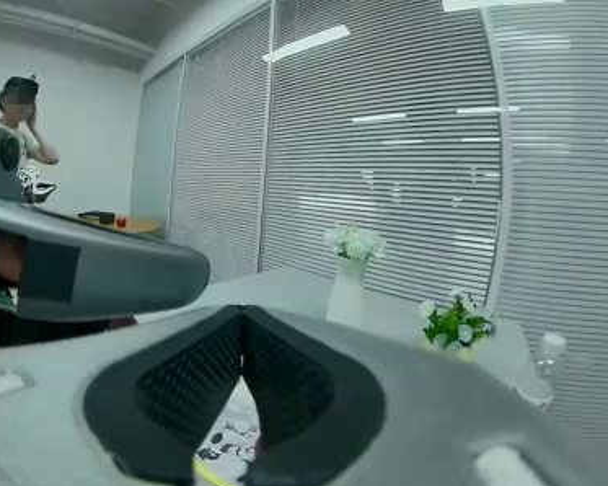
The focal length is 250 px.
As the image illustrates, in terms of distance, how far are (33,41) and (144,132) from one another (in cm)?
190.9

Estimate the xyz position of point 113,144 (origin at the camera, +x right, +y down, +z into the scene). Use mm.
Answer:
(-2289, -1111, 2224)

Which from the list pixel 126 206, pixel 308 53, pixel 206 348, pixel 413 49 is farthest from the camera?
pixel 126 206

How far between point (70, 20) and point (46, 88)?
870 millimetres

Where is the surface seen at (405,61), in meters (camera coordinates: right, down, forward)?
(0.476, -0.736, 0.866)

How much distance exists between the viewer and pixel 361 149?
41.21 inches

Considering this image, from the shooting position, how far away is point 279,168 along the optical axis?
128.5cm

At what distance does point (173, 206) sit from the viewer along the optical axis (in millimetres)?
1931

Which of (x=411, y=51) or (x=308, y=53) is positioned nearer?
(x=411, y=51)

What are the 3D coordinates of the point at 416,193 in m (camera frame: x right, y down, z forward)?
(0.450, -0.180, 0.959)

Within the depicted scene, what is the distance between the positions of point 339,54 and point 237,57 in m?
0.832

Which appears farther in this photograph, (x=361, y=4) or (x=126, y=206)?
(x=126, y=206)

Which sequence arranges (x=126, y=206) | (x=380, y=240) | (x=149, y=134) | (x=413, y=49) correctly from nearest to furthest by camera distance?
1. (x=380, y=240)
2. (x=413, y=49)
3. (x=149, y=134)
4. (x=126, y=206)

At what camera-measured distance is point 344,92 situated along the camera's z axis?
3.385 feet

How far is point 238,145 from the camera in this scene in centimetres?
143.2

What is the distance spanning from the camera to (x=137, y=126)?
2.384 meters

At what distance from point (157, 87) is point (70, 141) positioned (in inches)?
48.84

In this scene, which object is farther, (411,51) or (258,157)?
(258,157)

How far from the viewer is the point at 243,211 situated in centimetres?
146.2

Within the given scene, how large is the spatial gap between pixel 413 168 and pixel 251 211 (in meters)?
0.892

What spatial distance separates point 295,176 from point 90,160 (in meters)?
2.629

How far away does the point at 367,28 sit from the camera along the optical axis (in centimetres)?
90.5

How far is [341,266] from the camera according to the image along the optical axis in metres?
0.605
